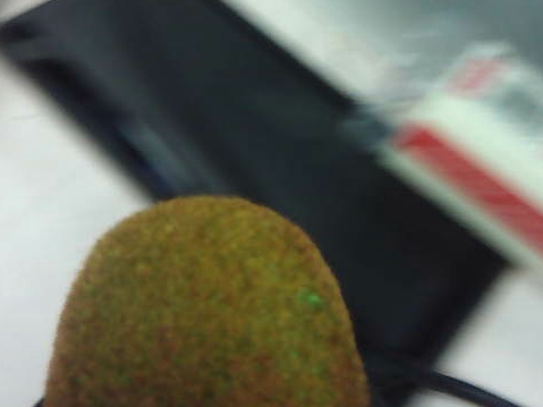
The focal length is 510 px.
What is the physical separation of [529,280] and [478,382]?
5.4cm

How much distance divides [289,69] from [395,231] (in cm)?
10.1

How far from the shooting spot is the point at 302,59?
26.9 centimetres

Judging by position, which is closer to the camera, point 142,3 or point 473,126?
point 473,126

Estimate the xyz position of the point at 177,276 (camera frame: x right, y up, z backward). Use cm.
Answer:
(-1.5, -1.1, -8.0)

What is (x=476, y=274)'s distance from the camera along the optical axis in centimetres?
22.3

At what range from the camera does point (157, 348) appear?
7.5 cm

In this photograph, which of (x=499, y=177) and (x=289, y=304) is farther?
(x=499, y=177)

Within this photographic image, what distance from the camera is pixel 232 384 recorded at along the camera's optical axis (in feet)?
0.242

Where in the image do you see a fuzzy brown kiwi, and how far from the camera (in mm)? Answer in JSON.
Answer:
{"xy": [206, 327], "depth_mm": 76}

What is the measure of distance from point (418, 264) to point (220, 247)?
0.146 meters

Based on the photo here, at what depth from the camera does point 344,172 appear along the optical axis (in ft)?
0.748

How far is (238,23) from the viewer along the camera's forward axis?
0.892 ft

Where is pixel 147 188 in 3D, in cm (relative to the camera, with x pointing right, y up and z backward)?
(-5.4, 0.6, -22.3)

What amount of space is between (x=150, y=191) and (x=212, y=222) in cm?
14.0

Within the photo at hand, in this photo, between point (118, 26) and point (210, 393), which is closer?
point (210, 393)

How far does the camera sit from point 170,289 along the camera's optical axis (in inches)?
3.11

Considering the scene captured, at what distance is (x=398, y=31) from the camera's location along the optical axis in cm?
26.7
